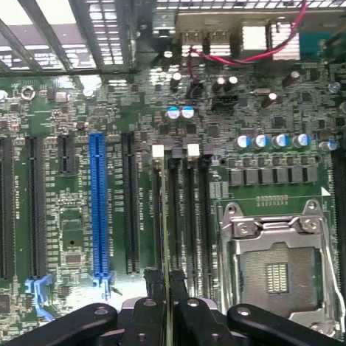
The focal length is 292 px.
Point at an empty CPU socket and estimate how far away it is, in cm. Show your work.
Pixel: (277, 271)
Opposite edges: (221, 265), (331, 262)
Size in pixels = sqrt((331 - 221)^2 + (265 - 262)^2) = 110 px
Actual size ≈ 7.5 cm
Distance from the camera = focal length * actual size / size in pixels = 292 * 7.5 / 110 = 19.9 cm
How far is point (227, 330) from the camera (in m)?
0.081
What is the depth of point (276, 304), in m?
0.190
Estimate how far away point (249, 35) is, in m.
0.172
